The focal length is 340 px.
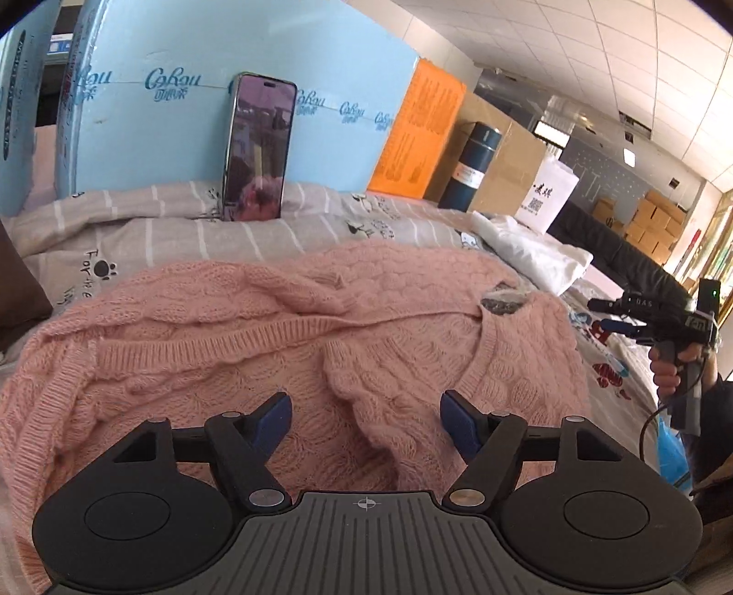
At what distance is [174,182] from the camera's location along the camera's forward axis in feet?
0.881

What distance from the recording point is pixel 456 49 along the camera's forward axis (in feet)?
14.293

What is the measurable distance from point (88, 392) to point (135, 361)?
1.16 inches

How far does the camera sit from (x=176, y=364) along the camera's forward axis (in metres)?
0.141

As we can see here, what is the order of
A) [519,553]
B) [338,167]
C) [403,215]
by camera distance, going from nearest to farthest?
[519,553] → [338,167] → [403,215]

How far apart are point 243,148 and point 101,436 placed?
0.907 feet

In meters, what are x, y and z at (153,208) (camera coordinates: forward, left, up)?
(0.235, 0.179, 0.089)

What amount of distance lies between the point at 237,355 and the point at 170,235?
145mm

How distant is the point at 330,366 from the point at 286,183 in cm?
27.4

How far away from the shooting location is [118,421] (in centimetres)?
11.6

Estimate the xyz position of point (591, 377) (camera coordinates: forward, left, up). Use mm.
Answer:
(311, -243, -68)

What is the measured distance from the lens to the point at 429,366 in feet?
0.735

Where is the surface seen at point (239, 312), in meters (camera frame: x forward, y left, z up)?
(0.188, 0.074, 0.002)

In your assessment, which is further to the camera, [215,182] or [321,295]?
[215,182]

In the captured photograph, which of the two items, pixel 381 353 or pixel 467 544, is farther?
pixel 381 353

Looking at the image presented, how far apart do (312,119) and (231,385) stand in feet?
1.111

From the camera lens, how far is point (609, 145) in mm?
4379

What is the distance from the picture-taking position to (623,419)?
0.267m

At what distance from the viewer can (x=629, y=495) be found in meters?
0.050

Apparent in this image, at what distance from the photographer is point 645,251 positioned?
307.1 cm

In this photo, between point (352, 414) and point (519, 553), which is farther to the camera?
point (352, 414)

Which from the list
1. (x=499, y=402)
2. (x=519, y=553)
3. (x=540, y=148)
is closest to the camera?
(x=519, y=553)

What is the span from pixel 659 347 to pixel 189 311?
1.532ft
